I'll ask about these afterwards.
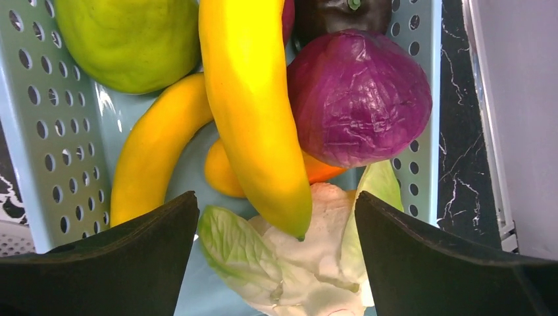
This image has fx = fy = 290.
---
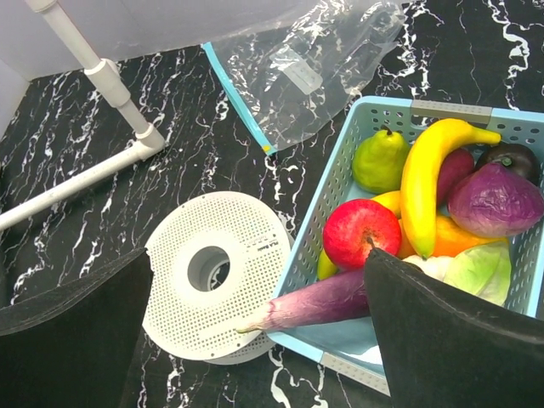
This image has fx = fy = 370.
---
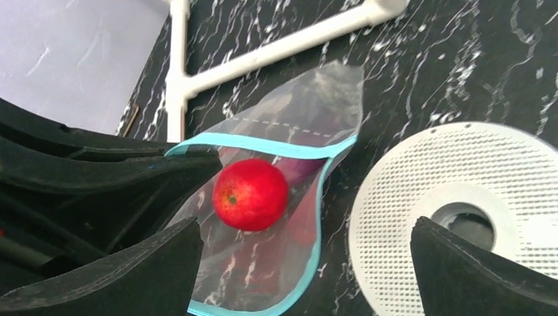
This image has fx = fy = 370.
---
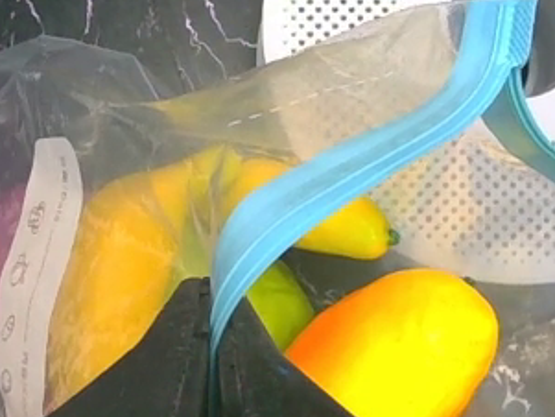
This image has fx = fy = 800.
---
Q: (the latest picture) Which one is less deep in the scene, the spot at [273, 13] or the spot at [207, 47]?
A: the spot at [273, 13]
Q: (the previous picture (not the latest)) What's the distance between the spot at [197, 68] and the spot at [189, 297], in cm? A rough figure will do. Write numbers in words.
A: fifty-six centimetres
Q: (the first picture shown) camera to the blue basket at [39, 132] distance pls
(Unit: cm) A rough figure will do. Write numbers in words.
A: twelve centimetres
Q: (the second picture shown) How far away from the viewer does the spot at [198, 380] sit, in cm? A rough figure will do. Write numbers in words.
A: forty-three centimetres
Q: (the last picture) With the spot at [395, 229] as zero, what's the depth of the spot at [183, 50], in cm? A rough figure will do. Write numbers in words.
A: seven centimetres
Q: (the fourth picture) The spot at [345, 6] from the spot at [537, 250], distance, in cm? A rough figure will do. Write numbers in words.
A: twelve centimetres
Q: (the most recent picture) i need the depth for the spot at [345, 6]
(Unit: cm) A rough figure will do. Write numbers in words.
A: thirty-one centimetres
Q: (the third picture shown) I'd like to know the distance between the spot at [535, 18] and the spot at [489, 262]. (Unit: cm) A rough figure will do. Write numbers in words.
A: thirty-nine centimetres
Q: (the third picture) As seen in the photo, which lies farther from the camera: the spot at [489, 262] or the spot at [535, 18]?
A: the spot at [535, 18]
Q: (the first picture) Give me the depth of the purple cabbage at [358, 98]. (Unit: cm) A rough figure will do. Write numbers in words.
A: thirteen centimetres
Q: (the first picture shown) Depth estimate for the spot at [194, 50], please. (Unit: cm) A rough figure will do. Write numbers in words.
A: sixteen centimetres
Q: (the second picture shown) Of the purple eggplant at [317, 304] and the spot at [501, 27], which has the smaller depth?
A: the purple eggplant at [317, 304]
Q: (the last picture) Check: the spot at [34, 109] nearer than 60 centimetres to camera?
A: yes
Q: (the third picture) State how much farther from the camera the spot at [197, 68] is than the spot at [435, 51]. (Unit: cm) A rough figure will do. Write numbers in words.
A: twenty-three centimetres
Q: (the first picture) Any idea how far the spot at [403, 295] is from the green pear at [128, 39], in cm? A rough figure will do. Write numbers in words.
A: fifteen centimetres
